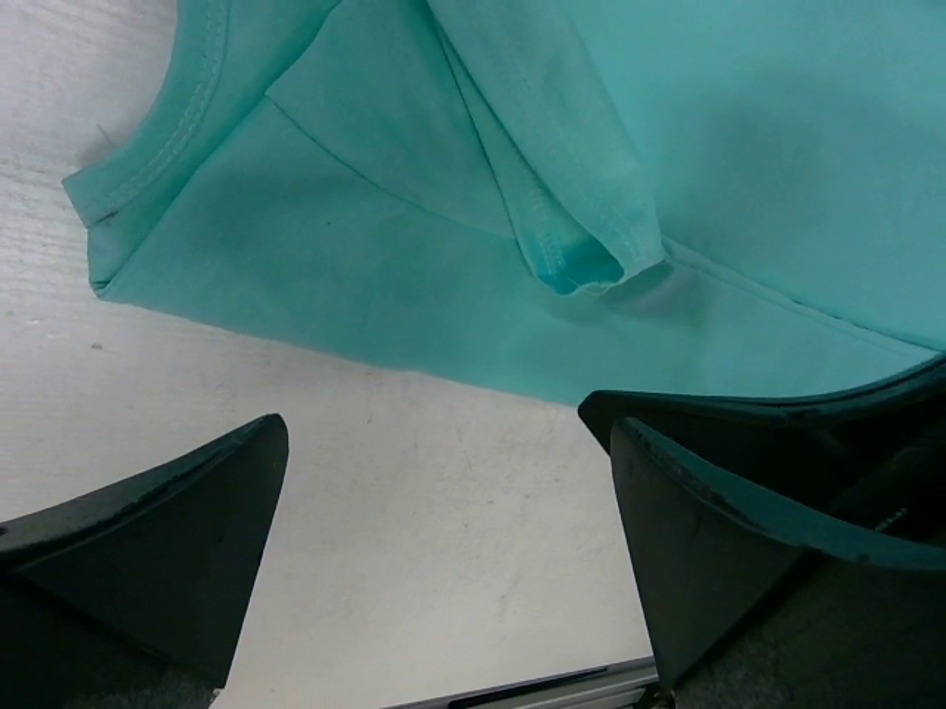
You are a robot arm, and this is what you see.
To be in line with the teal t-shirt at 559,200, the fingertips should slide 3.8cm right.
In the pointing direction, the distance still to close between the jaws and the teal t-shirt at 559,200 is 11.2cm.
